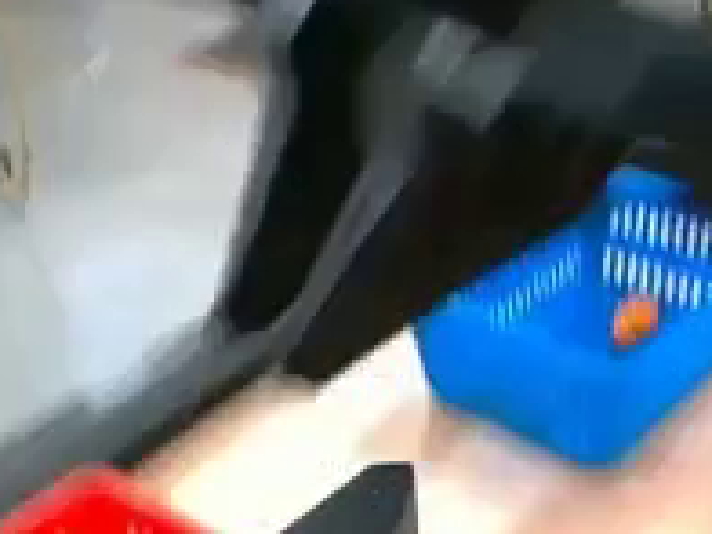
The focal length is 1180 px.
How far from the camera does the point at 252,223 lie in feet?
0.92

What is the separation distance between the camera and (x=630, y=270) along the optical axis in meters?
0.56

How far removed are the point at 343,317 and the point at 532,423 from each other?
8.82 inches

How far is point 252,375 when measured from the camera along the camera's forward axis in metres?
0.52

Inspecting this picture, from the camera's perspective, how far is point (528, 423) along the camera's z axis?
461 mm

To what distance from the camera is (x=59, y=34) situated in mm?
3744

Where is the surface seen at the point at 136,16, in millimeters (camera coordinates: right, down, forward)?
(-683, -796, 3899)

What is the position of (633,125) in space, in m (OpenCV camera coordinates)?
(0.044, -0.022, 0.184)

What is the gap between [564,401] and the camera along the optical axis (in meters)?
0.44

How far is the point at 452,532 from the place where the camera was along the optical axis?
0.43 m

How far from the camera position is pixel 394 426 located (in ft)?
1.59

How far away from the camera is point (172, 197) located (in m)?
2.72

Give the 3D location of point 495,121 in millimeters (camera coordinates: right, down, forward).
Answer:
(27, -27, 222)
